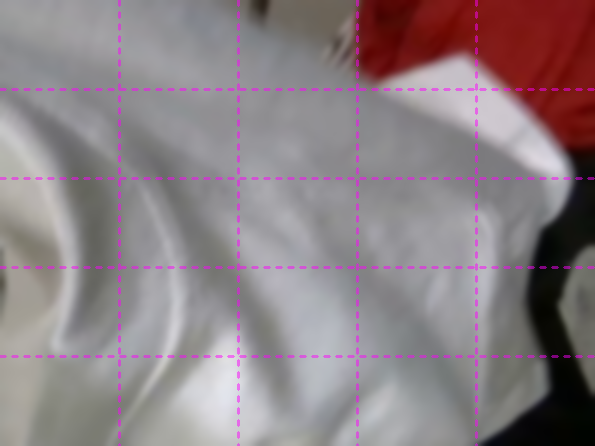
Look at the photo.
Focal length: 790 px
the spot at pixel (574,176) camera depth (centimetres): 44.5
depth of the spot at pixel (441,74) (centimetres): 44.8
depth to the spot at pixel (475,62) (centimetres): 45.1
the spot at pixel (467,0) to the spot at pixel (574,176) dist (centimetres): 11.9
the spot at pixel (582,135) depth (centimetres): 43.6
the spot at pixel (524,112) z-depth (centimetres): 43.4
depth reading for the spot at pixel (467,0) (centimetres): 47.8
